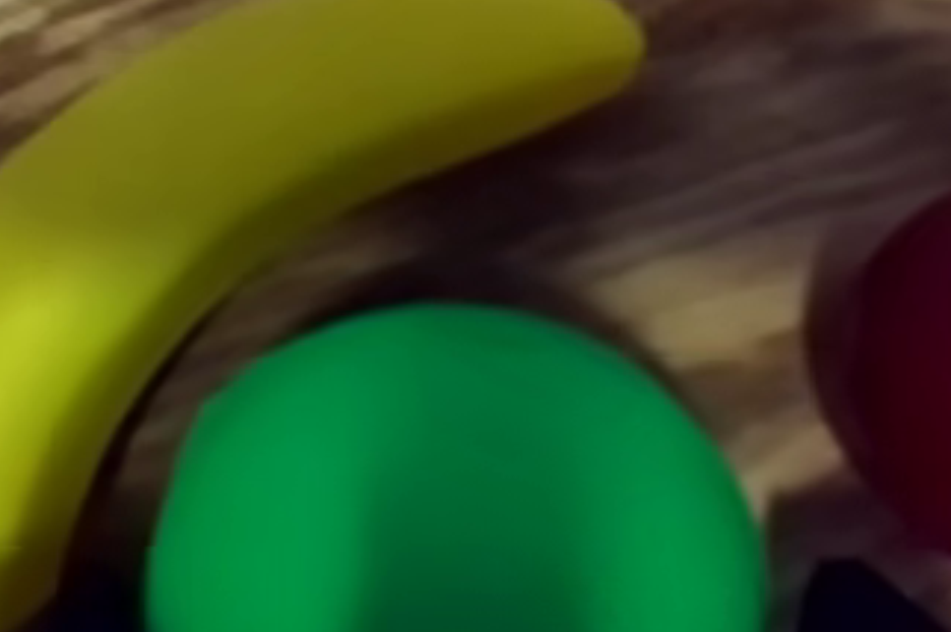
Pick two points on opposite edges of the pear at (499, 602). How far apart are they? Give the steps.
Real size ≈ 6.0 cm
Edges: (146, 602), (763, 602)
Size in the image = 763 − 146 = 617 px
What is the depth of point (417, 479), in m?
0.103
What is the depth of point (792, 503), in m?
0.152
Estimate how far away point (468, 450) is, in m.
0.104
